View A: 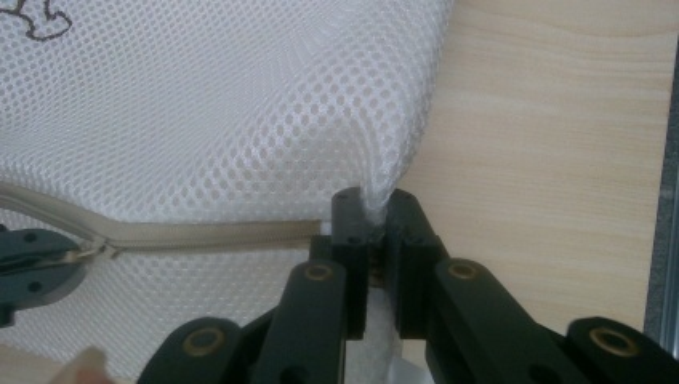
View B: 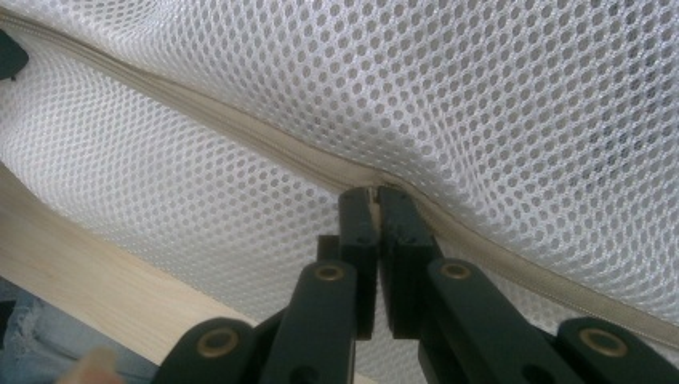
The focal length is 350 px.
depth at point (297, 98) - 11.0 centimetres
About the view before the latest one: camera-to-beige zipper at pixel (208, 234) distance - 11.2 centimetres
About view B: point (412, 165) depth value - 9.7 centimetres
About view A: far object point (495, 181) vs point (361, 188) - Point (495, 181)
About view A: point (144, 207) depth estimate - 11.4 centimetres
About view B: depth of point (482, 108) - 8.9 centimetres
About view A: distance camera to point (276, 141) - 10.0 centimetres
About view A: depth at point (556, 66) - 17.0 centimetres
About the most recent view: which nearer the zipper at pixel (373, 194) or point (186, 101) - The zipper at pixel (373, 194)
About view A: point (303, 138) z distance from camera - 9.7 centimetres
